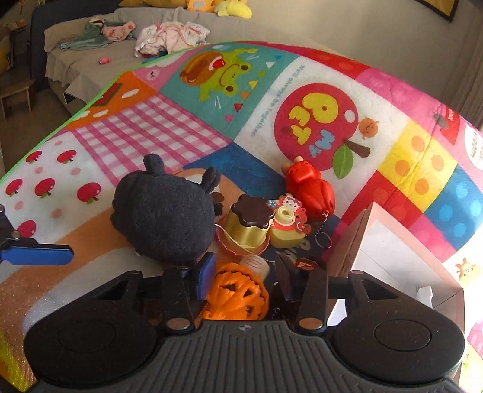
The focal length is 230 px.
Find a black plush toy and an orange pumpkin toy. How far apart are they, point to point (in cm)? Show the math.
Black plush toy: at (164, 217), depth ~ 14.8 cm
Orange pumpkin toy: at (235, 291), depth ~ 12.5 cm
Difference across the image ~ 6.5 cm
Depth difference = 14.8 - 12.5 = 2.3 cm
Total distance = sqrt(difference across the image**2 + depth difference**2) = sqrt(6.5**2 + 2.3**2) = 6.9 cm
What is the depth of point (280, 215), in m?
0.23
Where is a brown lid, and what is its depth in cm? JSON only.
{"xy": [249, 223], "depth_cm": 18.8}
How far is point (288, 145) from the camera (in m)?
0.32
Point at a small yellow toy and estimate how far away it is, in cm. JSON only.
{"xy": [286, 229], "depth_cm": 22.5}
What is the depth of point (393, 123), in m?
0.25
